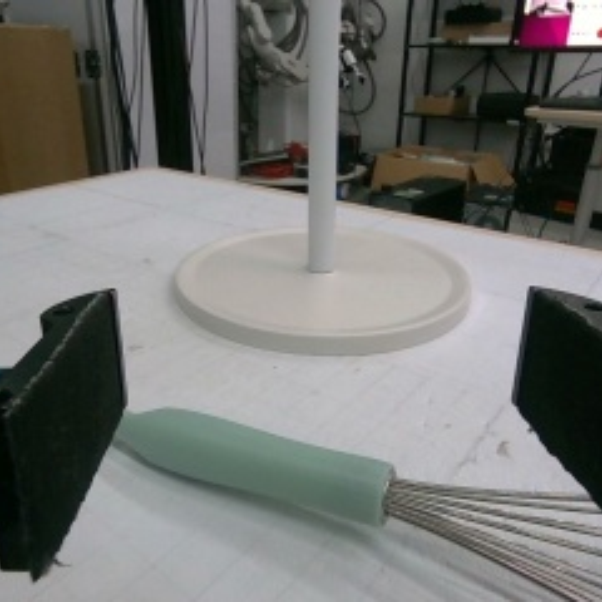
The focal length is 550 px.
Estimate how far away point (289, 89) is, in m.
3.081
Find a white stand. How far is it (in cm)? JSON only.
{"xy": [367, 299], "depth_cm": 34.1}
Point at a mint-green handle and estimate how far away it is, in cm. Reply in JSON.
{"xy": [194, 445], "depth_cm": 21.3}
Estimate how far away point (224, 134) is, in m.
2.748
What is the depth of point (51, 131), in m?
2.089
